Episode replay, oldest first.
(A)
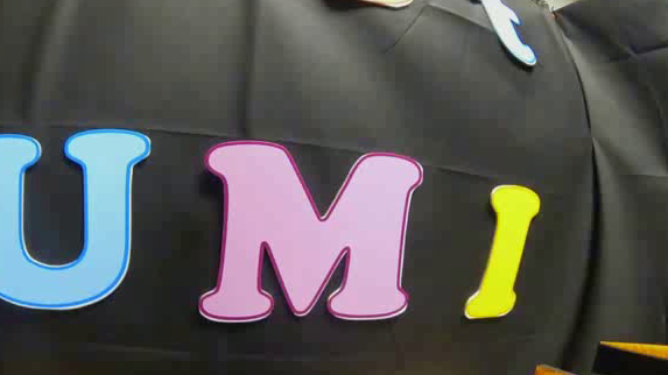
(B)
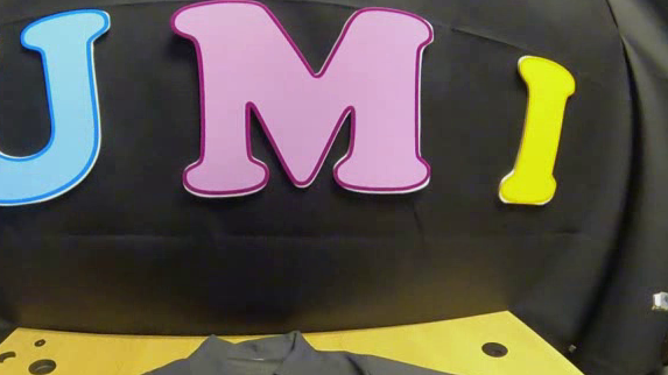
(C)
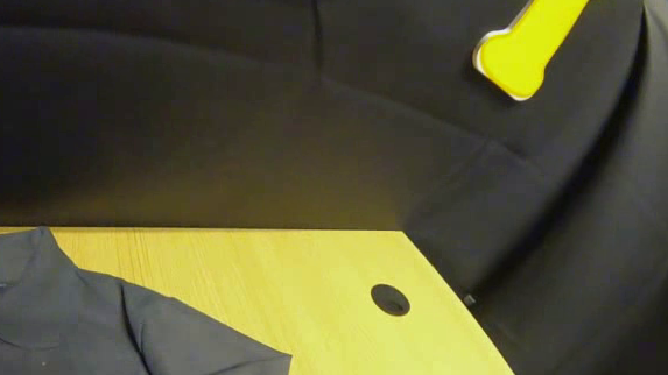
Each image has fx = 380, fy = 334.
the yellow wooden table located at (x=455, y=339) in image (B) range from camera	66 cm
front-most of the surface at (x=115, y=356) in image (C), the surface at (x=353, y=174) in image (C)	the surface at (x=115, y=356) in image (C)
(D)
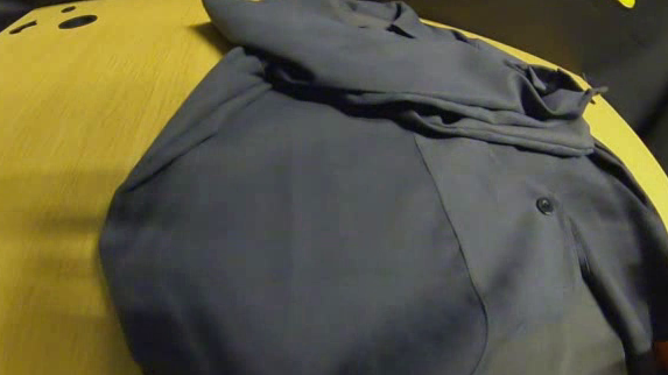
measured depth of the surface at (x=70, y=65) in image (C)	18 cm
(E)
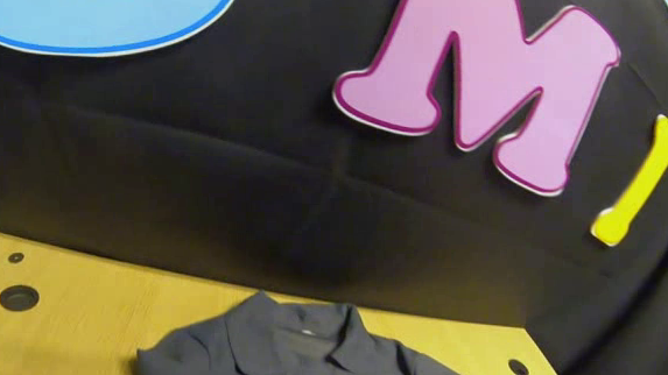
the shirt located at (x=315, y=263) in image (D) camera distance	17 cm
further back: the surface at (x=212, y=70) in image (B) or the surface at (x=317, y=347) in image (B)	the surface at (x=317, y=347) in image (B)
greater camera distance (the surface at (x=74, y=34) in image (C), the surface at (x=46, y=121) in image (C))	the surface at (x=46, y=121) in image (C)
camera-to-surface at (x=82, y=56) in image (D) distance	30 cm
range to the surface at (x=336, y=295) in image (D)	16 cm
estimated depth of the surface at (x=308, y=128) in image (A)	57 cm
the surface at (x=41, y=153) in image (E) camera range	32 cm
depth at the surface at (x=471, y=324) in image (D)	17 cm
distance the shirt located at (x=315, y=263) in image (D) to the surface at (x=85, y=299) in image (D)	11 cm
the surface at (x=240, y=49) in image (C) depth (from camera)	23 cm
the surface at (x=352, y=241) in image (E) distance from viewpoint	48 cm
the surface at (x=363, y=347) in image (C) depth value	35 cm
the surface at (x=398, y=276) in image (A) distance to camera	61 cm
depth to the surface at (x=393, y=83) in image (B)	50 cm
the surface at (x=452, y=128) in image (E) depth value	40 cm
